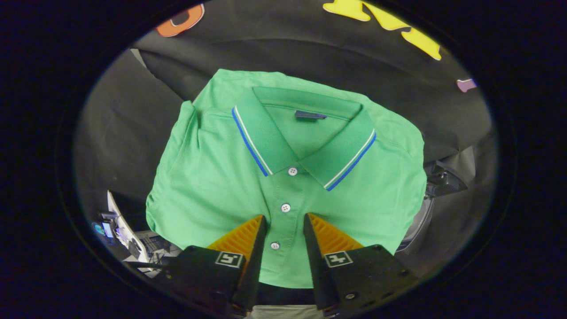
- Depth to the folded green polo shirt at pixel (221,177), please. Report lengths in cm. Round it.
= 13
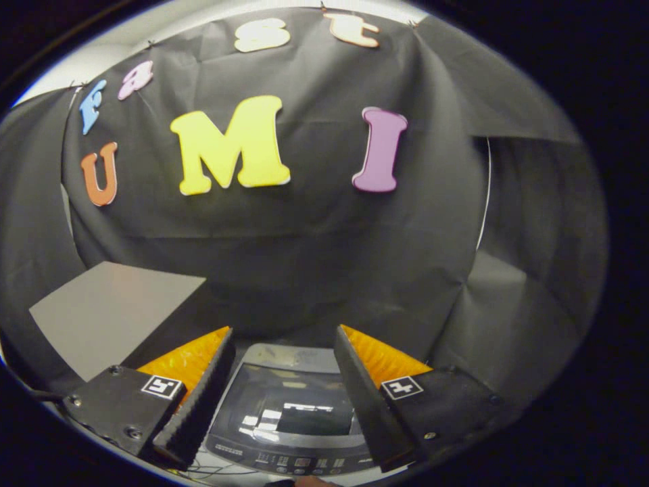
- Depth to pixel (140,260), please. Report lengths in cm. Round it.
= 69
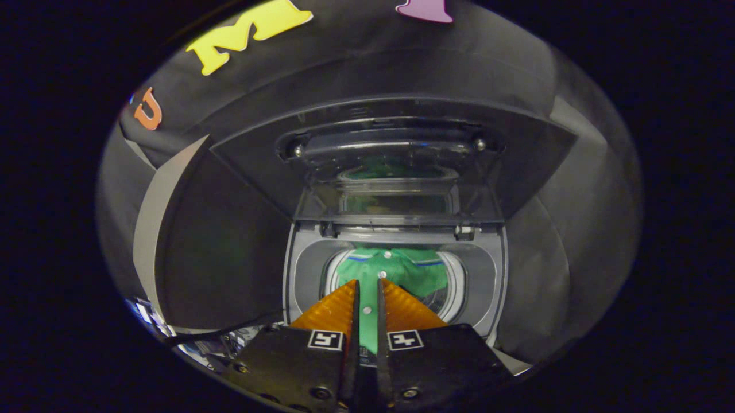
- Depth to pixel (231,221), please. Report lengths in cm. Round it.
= 24
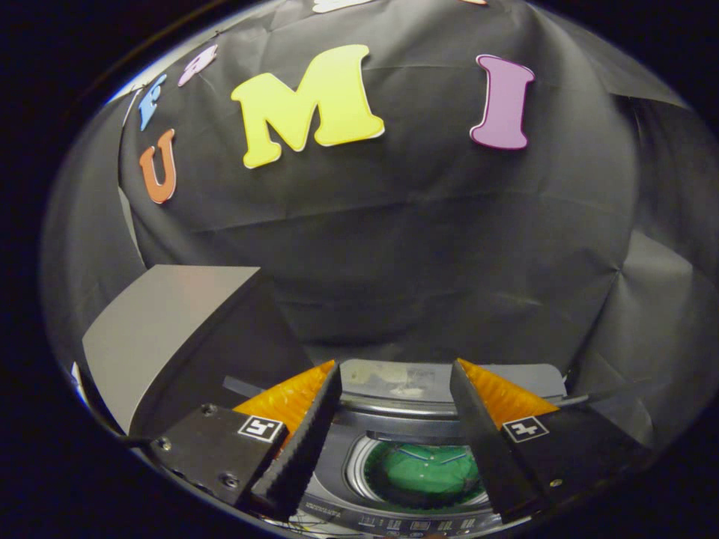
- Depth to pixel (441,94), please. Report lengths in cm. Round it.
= 32
